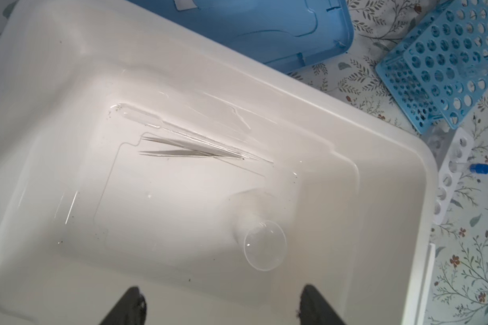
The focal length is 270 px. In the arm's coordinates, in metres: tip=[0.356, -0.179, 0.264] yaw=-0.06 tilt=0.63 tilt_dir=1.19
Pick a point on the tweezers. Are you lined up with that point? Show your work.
Tweezers: pixel (193, 152)
Going straight down, the gripper lands at: (173, 219)
Gap right in the picture ≈ 0.024 m
Gap up in the picture ≈ 0.079 m
Picture right, in the arm's axes = (cos(yaw), sin(yaw)) = (cos(-0.06), sin(-0.06)) = (0.998, -0.060)
Picture up, in the arm's axes = (-sin(yaw), cos(yaw)) = (0.060, 0.998)
Move = gap right * picture right + gap up * picture up = 0.024 * (0.998, -0.060) + 0.079 * (0.060, 0.998) = (0.029, 0.077) m
Target = tip + move = (0.356, -0.179) + (0.029, 0.077) = (0.385, -0.102) m
Distance to move = sqrt(0.029^2 + 0.077^2) = 0.082 m
Lined up (within 0.02 m)? 0.082 >= 0.02, so no
